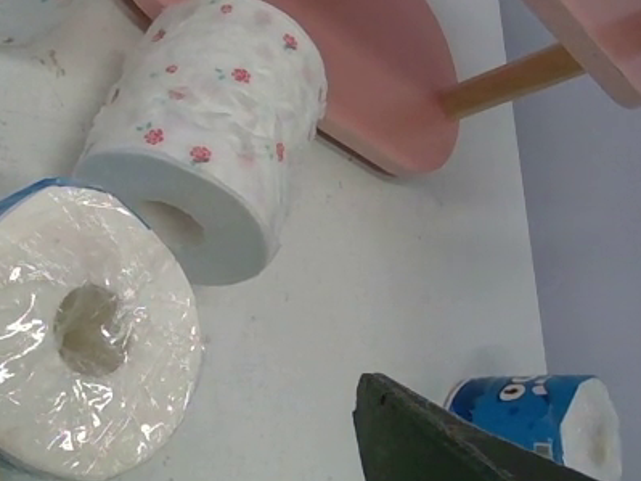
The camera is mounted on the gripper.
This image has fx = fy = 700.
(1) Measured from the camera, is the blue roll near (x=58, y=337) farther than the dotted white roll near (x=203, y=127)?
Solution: No.
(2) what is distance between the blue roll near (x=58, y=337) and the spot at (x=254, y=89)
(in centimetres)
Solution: 16.3 cm.
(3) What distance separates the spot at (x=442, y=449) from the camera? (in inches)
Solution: 4.1 in.
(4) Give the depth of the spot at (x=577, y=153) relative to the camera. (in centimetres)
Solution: 84.5 cm.
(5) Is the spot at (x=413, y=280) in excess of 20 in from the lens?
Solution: Yes.
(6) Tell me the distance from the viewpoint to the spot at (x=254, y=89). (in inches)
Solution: 13.4 in.
